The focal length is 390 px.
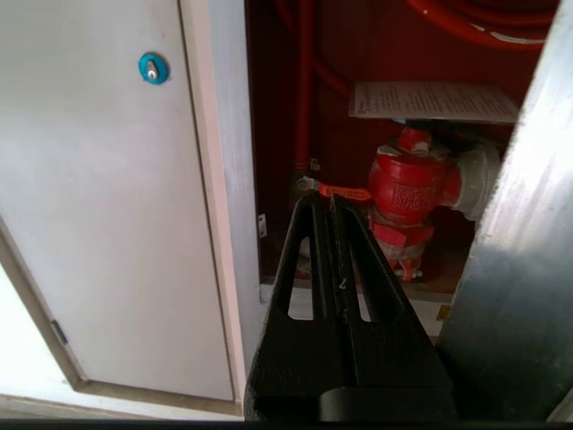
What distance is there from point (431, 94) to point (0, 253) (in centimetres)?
101.4

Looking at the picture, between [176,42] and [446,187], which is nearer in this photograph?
[446,187]

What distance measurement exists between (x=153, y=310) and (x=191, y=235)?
298 millimetres

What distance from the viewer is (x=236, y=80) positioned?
412mm

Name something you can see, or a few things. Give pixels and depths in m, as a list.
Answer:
- inspection card [434, 103]: 0.464 m

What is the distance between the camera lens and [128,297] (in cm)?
99.7

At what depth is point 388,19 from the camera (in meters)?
0.51

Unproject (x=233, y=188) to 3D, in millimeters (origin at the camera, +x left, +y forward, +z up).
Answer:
(66, 486, 33)

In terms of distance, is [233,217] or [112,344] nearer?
[233,217]

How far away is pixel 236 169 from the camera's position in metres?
0.47

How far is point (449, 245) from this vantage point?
0.66 meters

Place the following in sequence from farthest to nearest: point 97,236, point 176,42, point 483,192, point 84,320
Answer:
point 84,320
point 97,236
point 176,42
point 483,192

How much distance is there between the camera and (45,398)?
52.60 inches

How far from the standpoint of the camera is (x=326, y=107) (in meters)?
0.58

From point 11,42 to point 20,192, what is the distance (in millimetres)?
325

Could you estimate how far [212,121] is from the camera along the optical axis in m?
0.65

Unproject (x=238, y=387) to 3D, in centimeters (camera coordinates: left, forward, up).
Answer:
(14.2, 115.5, -51.4)

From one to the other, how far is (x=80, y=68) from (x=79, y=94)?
4.9 centimetres
